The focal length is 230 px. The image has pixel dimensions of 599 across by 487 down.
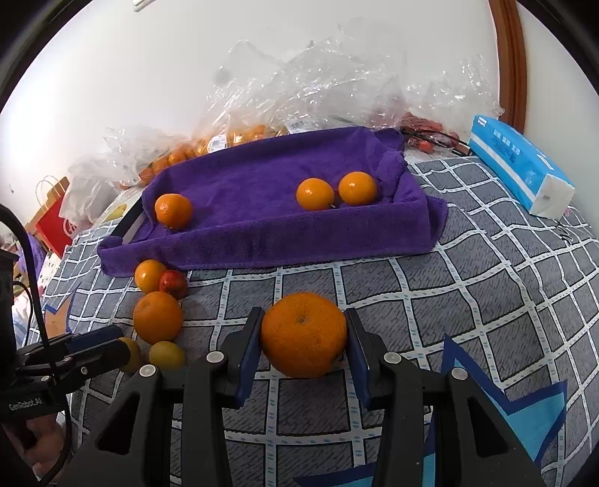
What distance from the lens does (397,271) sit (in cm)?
15.1

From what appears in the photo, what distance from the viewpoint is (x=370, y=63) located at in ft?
0.710

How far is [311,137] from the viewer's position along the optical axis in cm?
29.5

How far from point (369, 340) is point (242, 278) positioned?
11.5 centimetres

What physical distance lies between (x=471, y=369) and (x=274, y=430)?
0.111m

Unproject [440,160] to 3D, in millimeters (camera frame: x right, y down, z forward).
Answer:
(175, -121, 240)

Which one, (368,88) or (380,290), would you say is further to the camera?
(368,88)

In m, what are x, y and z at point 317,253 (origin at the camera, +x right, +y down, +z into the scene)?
(0.010, -0.001, 0.166)

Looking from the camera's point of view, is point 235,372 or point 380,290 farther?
point 380,290

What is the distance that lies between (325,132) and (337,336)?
286 millimetres

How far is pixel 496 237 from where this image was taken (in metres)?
0.146

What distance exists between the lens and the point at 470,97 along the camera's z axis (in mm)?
259

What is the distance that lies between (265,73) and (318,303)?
0.423 meters

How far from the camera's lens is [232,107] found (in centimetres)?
35.8

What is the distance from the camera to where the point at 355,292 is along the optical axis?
5.79 inches

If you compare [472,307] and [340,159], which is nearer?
[472,307]

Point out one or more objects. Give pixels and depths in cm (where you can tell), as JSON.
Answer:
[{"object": "blue tissue pack", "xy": [520, 164]}, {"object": "checked cloth", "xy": [468, 299], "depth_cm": 11.9}]

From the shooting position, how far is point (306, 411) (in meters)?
0.098
